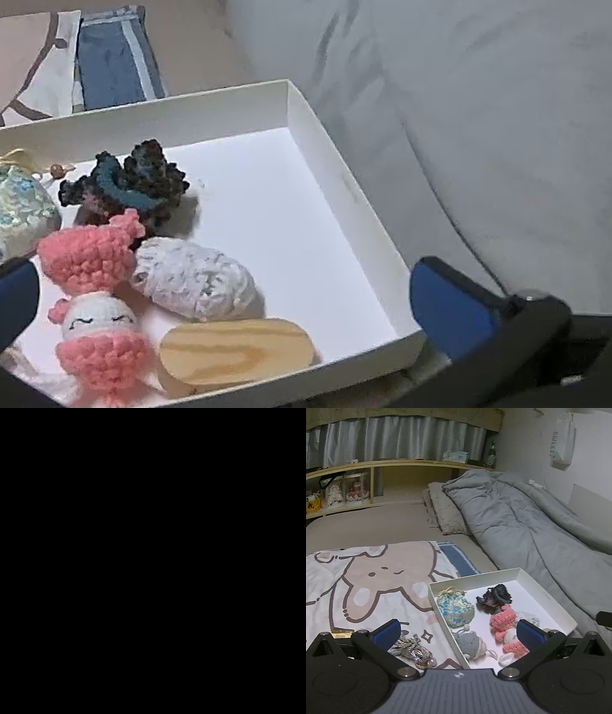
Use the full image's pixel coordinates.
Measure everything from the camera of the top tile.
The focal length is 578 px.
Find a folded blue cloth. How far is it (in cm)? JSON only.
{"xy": [113, 55], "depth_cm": 63.1}
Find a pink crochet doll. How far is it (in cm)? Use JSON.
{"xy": [98, 298], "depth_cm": 32.4}
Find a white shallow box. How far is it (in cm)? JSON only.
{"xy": [341, 172], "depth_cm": 42.0}
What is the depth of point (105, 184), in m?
0.394
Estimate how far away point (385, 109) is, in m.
0.436
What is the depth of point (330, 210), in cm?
44.3
